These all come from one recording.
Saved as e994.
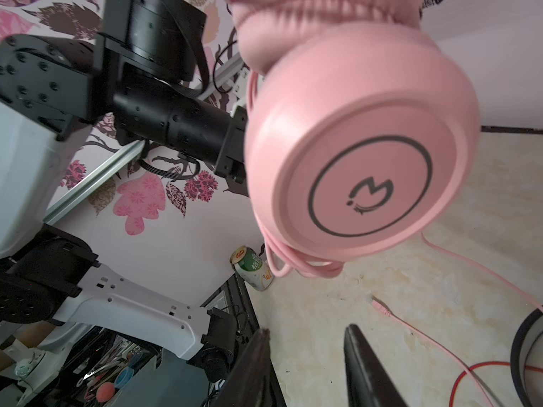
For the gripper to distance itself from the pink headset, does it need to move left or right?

left

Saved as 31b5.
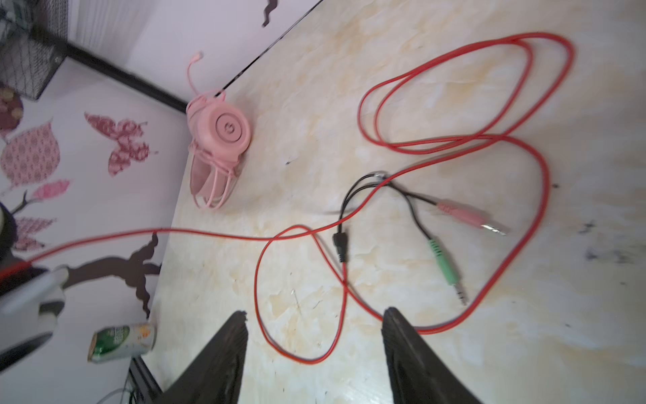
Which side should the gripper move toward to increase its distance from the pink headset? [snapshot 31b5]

right

